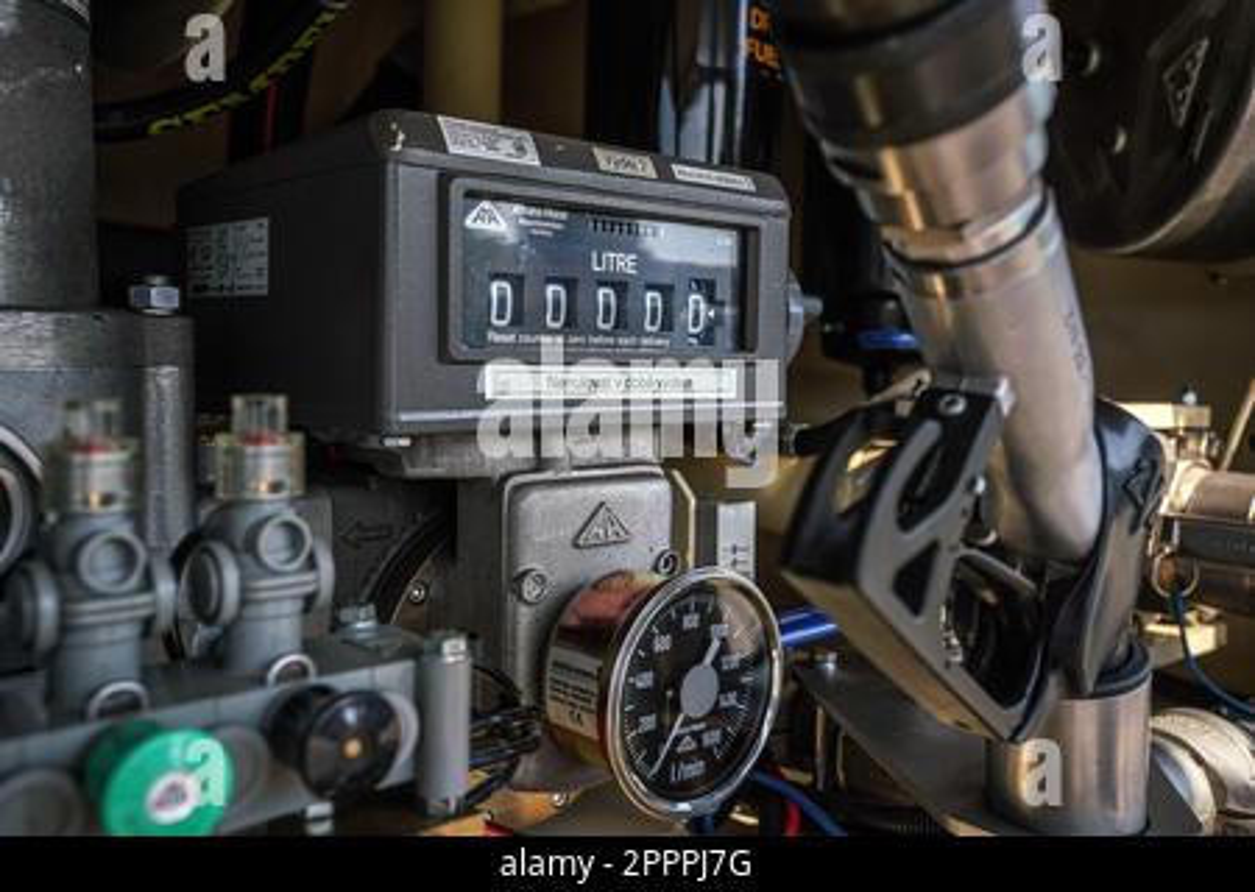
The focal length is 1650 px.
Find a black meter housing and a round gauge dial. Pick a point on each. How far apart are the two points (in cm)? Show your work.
Black meter housing: pixel (486, 280), depth ≈ 66.4 cm
Round gauge dial: pixel (667, 684), depth ≈ 69.3 cm
Difference across the image ≈ 18.3 cm
Depth difference = 69.3 - 66.4 = 2.9 cm
Total distance = √(difference across the image² + depth difference²) = √(18.3² + 2.9²) = 18.5 cm
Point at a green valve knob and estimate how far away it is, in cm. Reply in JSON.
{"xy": [160, 781], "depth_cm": 52.5}
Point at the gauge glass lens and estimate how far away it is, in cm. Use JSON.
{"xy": [695, 692], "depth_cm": 69.4}
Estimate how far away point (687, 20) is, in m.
0.887
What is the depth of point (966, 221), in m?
0.570
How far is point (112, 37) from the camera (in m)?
0.782
